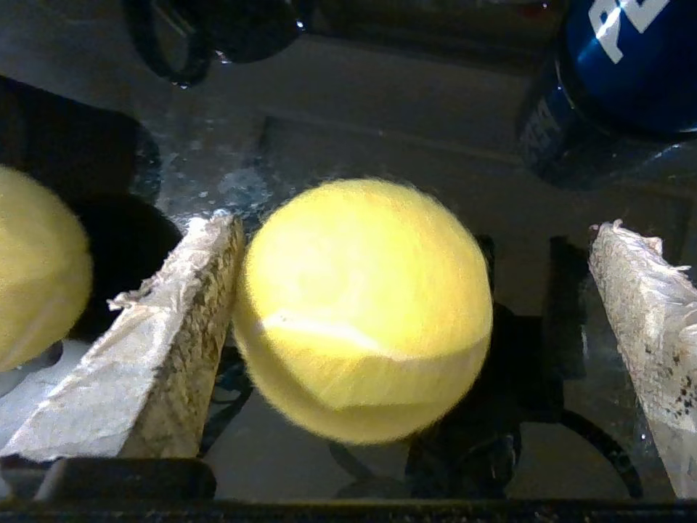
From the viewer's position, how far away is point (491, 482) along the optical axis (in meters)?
0.154

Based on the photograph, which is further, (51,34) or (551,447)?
(51,34)

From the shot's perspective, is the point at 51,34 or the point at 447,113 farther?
the point at 51,34

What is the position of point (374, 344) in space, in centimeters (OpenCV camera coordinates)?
(0.6, 1.8, 9.9)

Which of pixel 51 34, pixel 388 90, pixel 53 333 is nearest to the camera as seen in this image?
pixel 53 333

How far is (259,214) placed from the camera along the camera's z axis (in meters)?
0.175

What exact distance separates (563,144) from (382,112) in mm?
64

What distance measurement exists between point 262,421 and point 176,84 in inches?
5.19

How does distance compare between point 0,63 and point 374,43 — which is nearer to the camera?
point 374,43

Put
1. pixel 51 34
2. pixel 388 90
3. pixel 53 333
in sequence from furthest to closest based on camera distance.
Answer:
pixel 51 34 > pixel 388 90 > pixel 53 333

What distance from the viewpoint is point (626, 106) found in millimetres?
128

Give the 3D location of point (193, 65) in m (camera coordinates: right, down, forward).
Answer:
(-0.060, -0.075, 0.184)

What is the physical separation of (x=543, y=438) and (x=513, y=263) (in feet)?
0.194

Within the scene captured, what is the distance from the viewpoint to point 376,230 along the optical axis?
0.351 ft

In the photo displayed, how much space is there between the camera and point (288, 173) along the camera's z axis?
0.174 meters

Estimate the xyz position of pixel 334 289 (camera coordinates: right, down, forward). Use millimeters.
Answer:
(-3, 6, 102)

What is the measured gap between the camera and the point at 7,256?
133 millimetres

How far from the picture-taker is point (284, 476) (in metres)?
0.167

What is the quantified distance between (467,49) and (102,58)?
5.67 inches

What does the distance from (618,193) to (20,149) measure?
0.719ft

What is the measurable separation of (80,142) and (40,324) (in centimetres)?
8.6

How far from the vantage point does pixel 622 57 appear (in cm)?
11.4

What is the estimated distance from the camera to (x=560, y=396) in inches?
5.93
